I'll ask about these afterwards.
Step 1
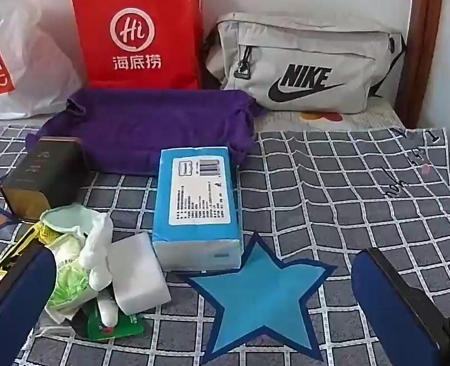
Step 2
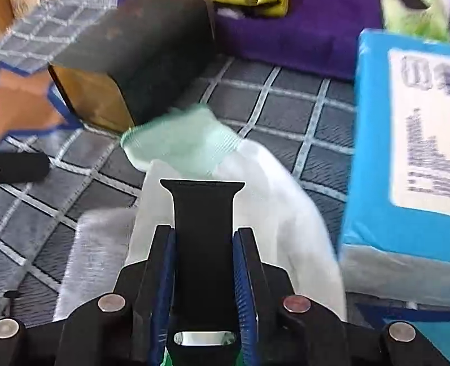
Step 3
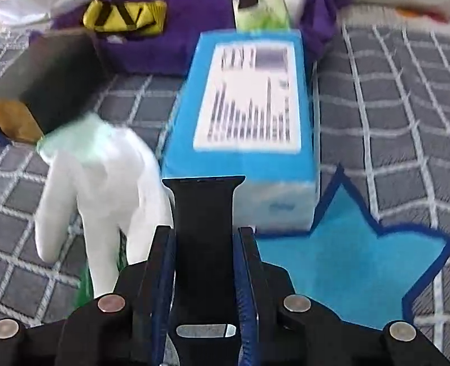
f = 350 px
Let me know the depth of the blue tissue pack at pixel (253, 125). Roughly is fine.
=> Approx. 21 cm
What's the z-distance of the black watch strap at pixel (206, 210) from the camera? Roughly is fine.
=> Approx. 12 cm
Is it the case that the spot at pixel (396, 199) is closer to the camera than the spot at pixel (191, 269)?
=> No
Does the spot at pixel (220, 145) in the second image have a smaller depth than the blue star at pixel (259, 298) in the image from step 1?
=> Yes
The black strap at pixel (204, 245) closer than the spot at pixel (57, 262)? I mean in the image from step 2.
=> Yes
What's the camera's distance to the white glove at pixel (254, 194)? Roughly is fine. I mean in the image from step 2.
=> Approx. 19 cm
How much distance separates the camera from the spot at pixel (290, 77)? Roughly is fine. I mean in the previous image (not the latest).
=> Approx. 26 cm
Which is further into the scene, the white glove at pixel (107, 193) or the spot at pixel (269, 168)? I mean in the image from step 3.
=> The white glove at pixel (107, 193)
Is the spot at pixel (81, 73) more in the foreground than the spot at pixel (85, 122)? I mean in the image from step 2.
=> Yes
